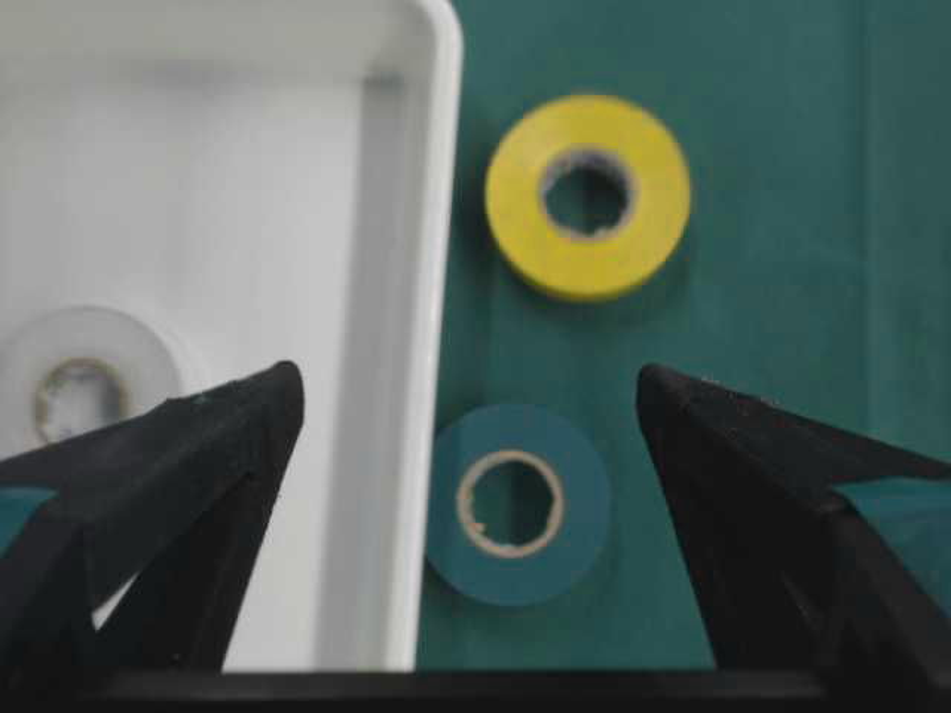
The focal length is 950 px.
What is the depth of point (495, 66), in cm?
38.2
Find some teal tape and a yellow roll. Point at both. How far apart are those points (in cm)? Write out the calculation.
Teal tape: pixel (532, 431), depth: about 34.2 cm
Yellow roll: pixel (609, 134), depth: about 35.8 cm
Difference across the image: about 11.5 cm
Depth difference = 35.8 - 34.2 = 1.6 cm
Total distance = sqrt(difference across the image^2 + depth difference^2) = sqrt(11.5^2 + 1.6^2) = 11.6 cm
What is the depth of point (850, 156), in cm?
36.8
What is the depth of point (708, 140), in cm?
37.2
